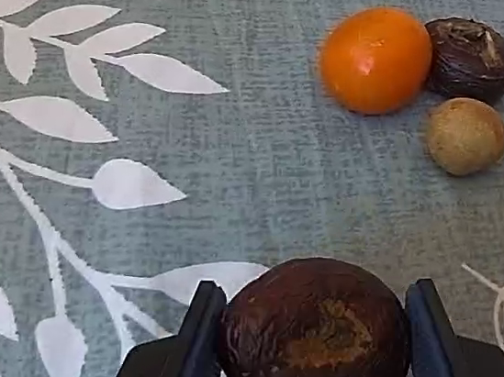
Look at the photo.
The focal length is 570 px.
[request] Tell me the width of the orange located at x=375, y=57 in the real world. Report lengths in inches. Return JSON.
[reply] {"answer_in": 1.4}
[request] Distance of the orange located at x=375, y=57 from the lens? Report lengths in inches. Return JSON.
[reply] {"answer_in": 7.3}
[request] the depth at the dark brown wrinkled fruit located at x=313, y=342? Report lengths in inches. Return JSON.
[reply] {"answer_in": 3.9}
